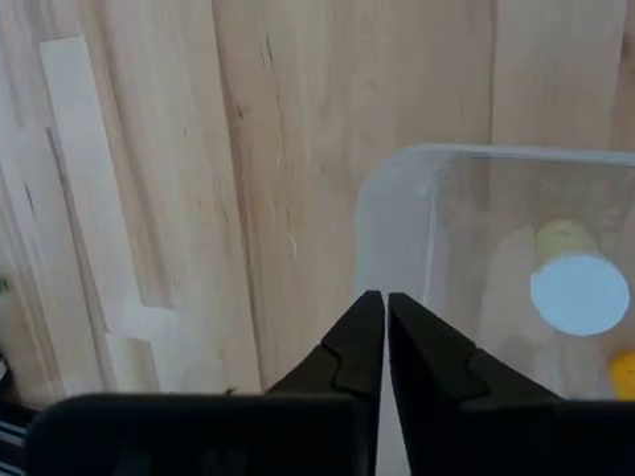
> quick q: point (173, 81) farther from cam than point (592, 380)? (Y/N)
Y
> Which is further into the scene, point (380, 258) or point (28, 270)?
point (28, 270)
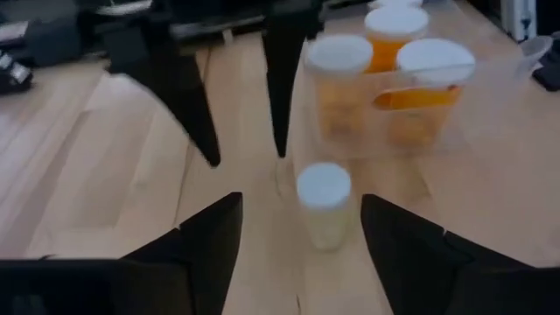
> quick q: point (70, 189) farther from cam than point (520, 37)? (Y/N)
N
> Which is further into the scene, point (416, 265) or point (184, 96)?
point (184, 96)
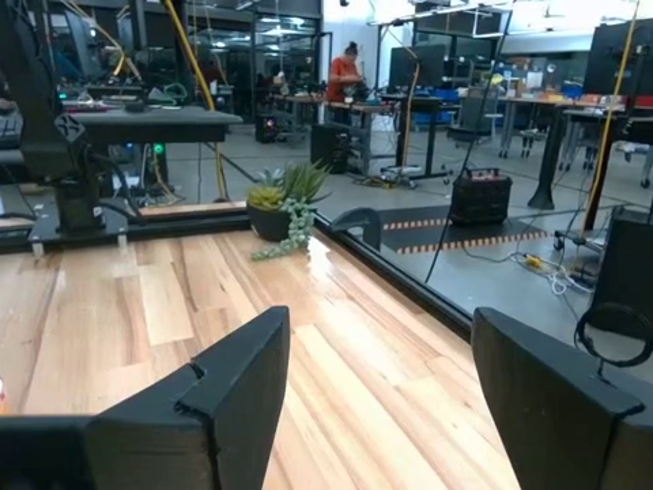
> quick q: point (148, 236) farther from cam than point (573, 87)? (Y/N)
N
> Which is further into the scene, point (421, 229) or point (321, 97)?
point (321, 97)
